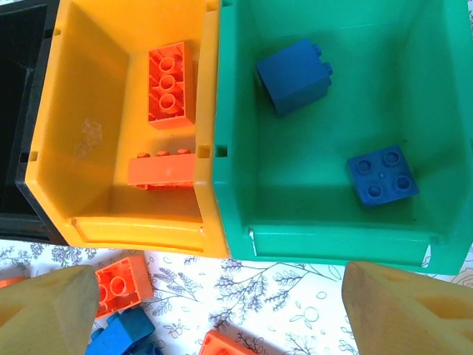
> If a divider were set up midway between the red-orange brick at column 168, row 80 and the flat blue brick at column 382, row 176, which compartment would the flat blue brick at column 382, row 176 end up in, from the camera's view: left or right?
right
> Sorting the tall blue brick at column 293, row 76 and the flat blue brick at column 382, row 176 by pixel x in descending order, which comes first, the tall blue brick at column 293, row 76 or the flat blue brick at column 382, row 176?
the flat blue brick
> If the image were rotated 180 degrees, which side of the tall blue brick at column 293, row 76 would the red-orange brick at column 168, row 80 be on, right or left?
right
